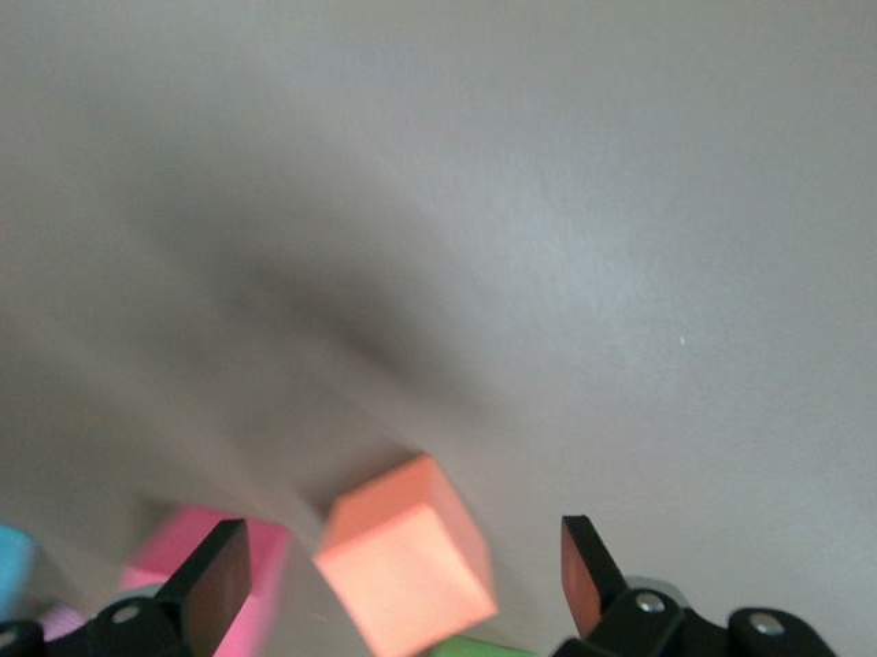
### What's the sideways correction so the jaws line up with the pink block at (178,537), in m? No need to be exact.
0.12 to the left

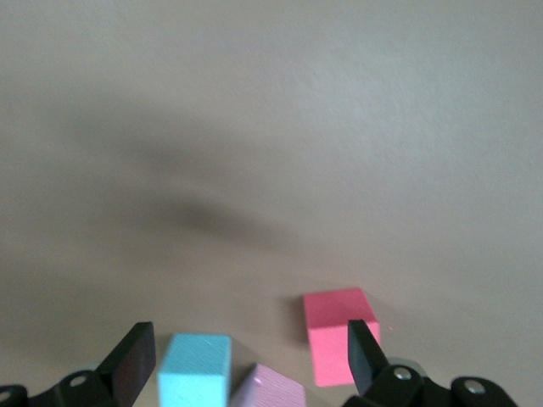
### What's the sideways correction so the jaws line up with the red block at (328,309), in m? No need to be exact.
0.06 to the right

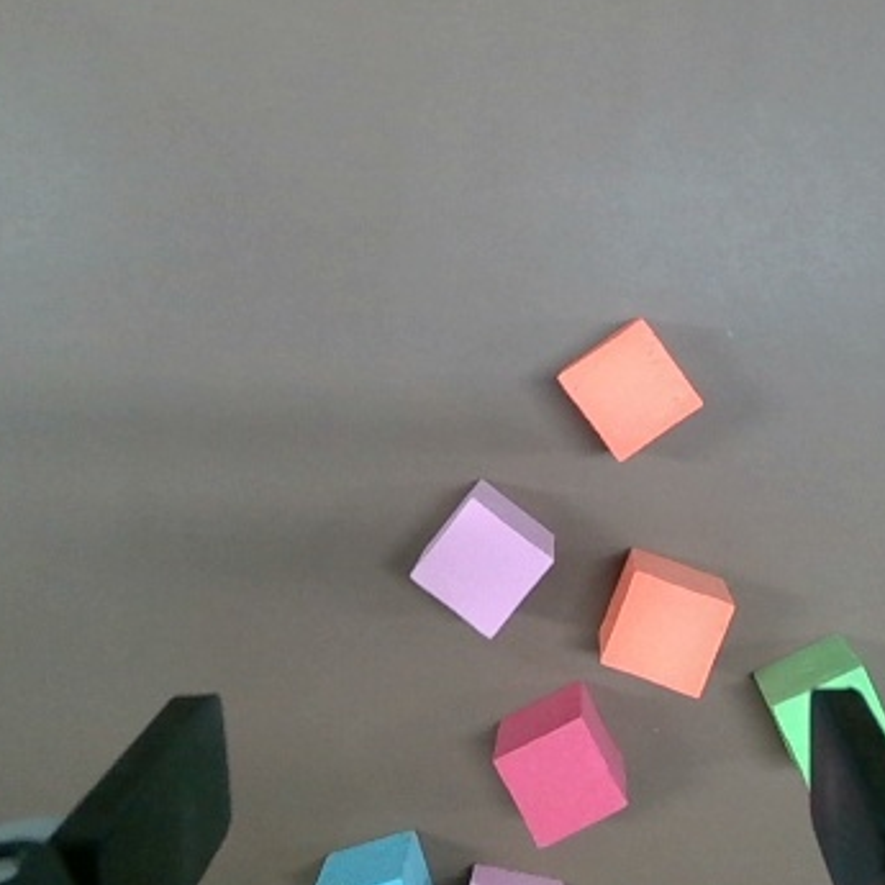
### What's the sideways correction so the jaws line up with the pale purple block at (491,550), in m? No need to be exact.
0.04 to the left

